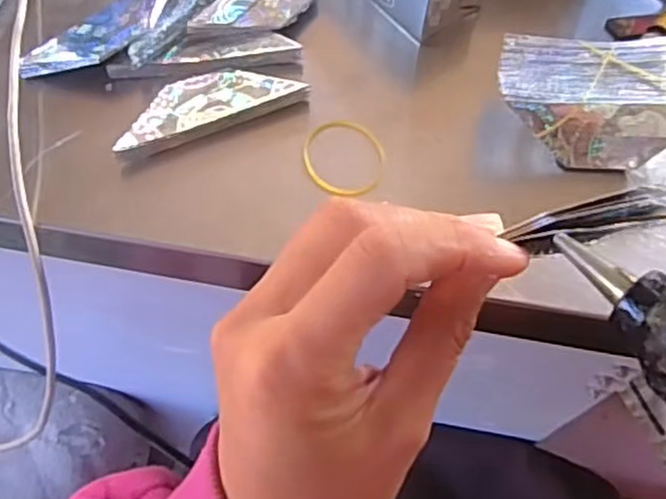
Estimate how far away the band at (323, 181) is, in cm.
30.7
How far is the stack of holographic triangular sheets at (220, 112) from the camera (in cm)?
31.9
